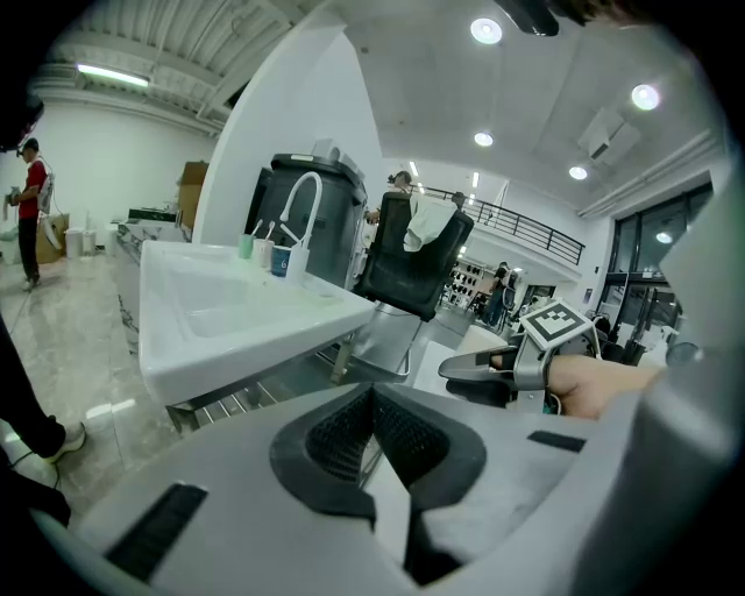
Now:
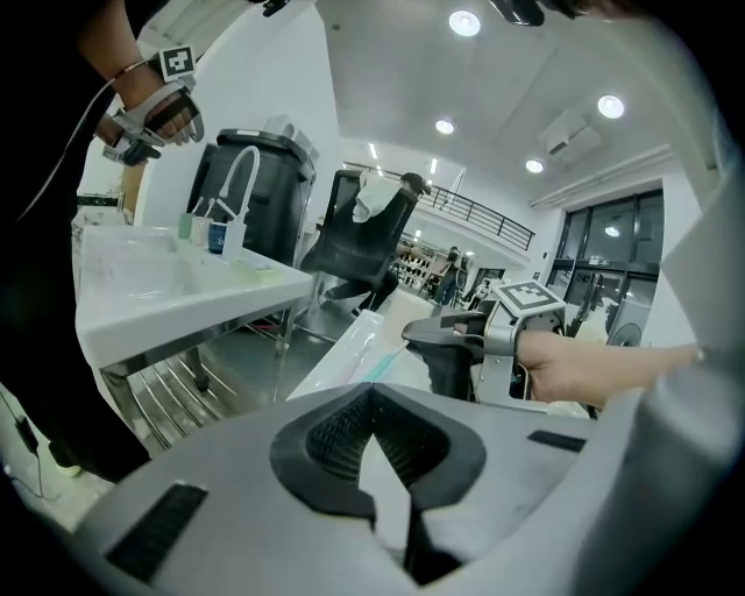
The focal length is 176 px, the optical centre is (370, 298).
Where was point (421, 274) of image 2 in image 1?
[467, 292]
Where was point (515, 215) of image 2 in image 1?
[563, 227]
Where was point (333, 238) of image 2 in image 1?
[382, 263]
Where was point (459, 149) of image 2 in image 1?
[500, 161]
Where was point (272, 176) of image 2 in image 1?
[329, 200]
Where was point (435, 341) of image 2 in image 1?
moved
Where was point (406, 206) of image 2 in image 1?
[461, 231]
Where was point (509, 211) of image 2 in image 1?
[557, 223]
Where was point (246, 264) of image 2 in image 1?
[309, 290]
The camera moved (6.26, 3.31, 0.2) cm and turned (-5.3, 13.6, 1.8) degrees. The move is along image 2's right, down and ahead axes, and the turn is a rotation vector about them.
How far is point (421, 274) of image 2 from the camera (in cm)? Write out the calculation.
In image 1: (467, 292)
Lens distortion: too large to triangulate
Estimated depth ≈ 557.4 cm
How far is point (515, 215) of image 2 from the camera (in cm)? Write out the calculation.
In image 1: (563, 227)
Lens distortion: too large to triangulate
Estimated depth ≈ 455.1 cm
